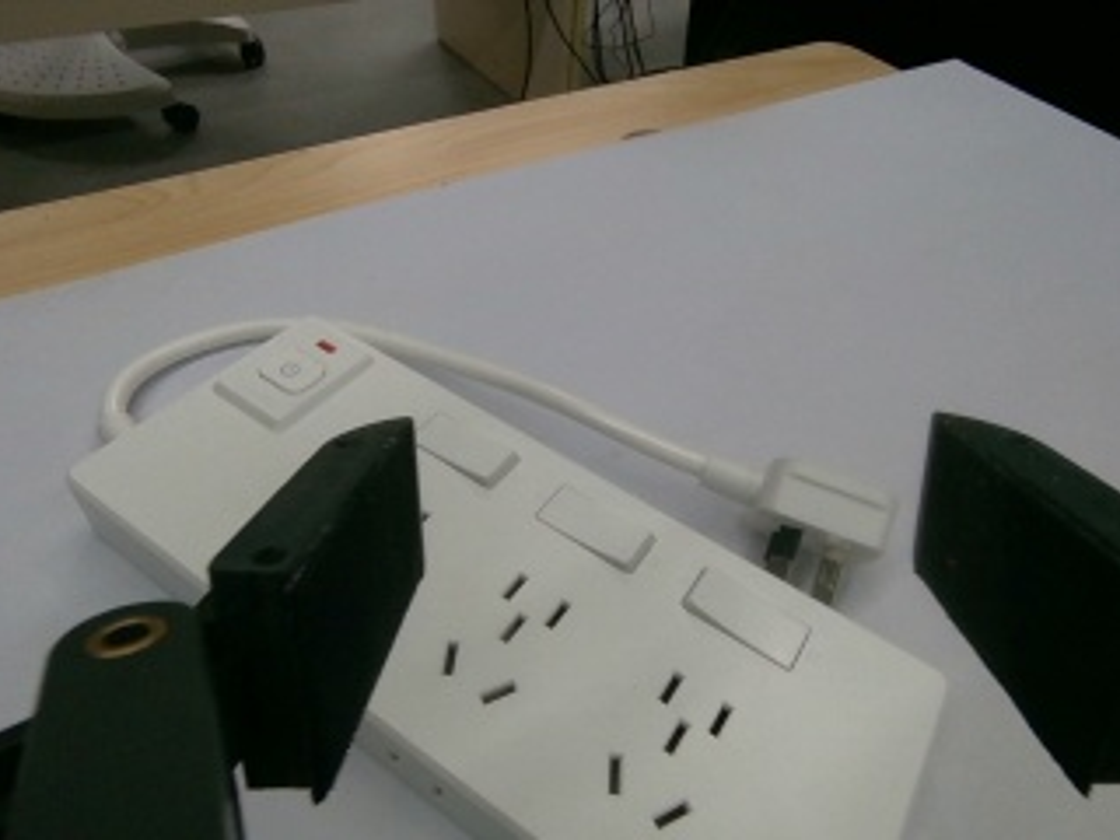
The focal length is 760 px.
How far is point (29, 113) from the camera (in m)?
1.409
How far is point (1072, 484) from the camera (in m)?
0.082
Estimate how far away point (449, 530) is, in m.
0.194
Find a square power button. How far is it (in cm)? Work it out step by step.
Position in the image: (295, 372)
Edges: (242, 408), (339, 339)
Apparent span = sqrt((339 - 242)^2 + (408 - 339)^2) = 119 px
True span: about 3.6 cm
Distance = focal length * true span / apparent span = 760 * 3.6 / 119 = 23.0 cm
